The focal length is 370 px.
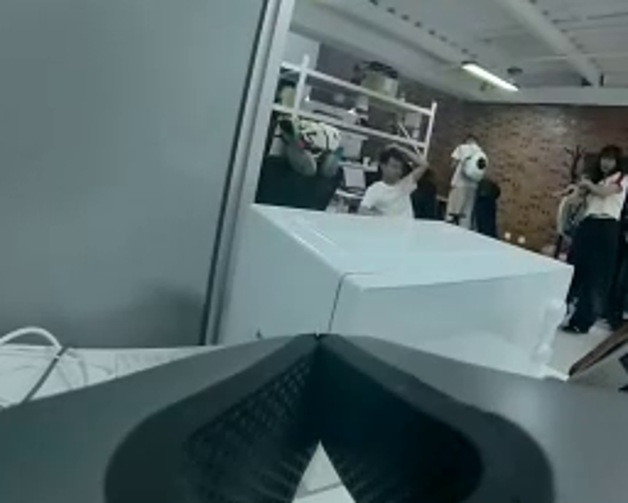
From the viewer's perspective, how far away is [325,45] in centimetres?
365.5

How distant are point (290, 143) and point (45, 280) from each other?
60.57 inches

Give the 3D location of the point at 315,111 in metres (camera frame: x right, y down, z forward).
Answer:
(0.009, -1.414, 3.569)

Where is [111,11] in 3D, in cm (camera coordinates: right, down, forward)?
(-29.7, -32.5, 41.2)

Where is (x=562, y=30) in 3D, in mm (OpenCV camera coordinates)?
(2664, -2165, 2938)

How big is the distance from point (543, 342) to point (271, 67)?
66.3cm

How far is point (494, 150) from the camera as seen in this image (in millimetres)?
4282

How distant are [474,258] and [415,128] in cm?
373.1

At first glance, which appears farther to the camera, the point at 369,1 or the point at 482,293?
the point at 369,1

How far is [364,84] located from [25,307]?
365.3 cm

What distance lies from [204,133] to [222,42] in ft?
0.523

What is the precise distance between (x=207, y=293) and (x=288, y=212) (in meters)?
0.258

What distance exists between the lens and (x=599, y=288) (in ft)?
8.705

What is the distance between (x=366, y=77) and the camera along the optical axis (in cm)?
348.9

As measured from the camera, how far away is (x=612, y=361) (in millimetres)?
308

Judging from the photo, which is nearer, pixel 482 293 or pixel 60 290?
pixel 482 293

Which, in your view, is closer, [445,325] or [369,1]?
[445,325]

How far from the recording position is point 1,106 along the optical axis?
1.230 feet

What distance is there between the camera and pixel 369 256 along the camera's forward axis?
1.378 ft

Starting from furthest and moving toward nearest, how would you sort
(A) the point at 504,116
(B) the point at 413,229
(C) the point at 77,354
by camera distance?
(A) the point at 504,116 > (B) the point at 413,229 > (C) the point at 77,354

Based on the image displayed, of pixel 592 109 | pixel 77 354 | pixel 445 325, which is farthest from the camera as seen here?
pixel 592 109

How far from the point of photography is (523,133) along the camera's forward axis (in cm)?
402.6

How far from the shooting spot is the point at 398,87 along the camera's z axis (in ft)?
11.755
